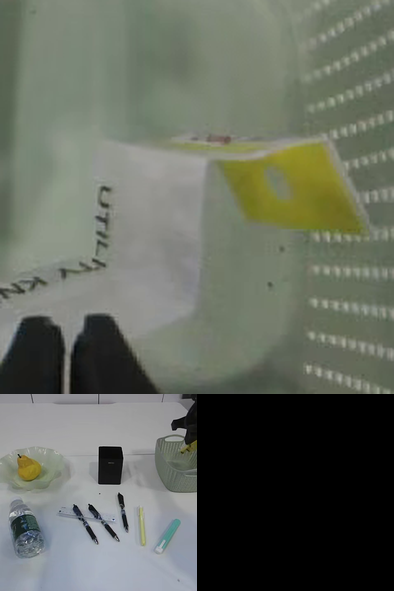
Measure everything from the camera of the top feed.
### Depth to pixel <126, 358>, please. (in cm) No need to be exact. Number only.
10

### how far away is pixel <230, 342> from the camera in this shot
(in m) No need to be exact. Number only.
0.27

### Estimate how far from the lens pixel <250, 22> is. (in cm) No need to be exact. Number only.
28

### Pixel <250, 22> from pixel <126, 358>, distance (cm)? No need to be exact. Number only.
20

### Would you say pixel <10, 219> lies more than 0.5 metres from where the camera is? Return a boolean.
false

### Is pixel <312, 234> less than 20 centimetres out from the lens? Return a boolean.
false

